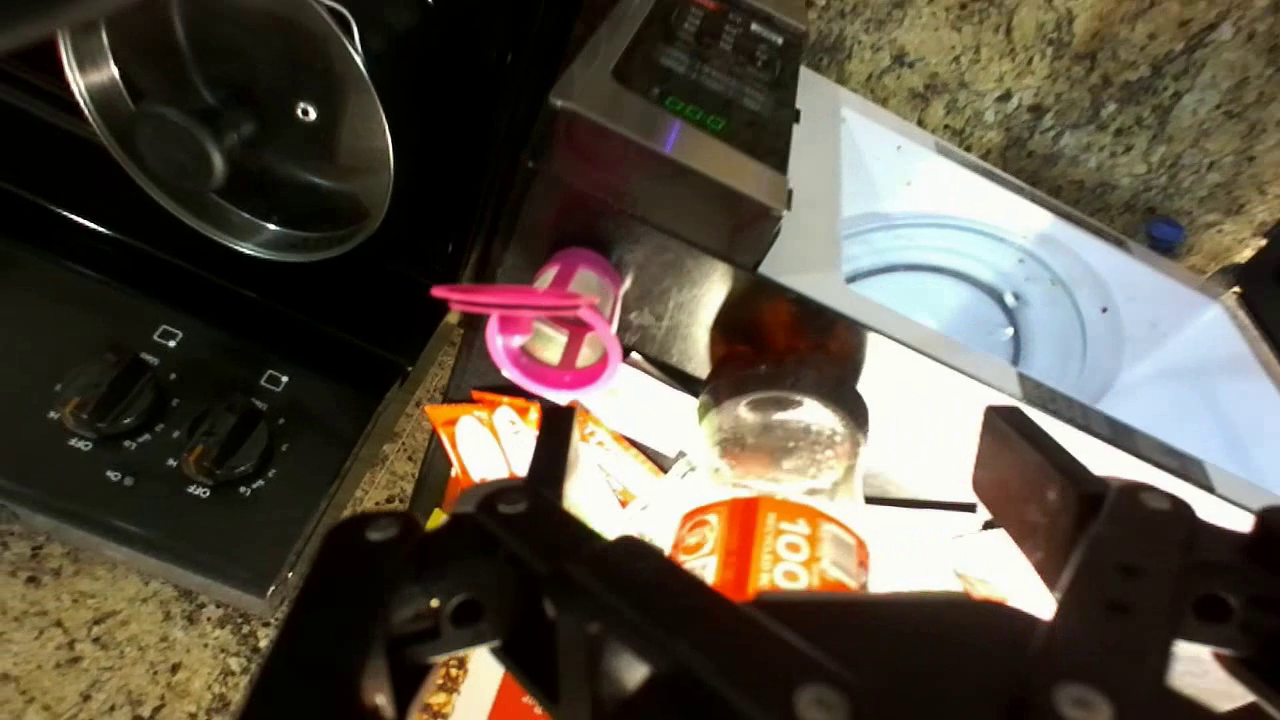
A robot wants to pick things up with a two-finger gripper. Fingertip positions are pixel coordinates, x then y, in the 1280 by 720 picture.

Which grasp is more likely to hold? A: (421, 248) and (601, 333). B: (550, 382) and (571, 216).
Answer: B

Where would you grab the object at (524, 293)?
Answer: [[445, 263], [649, 304]]

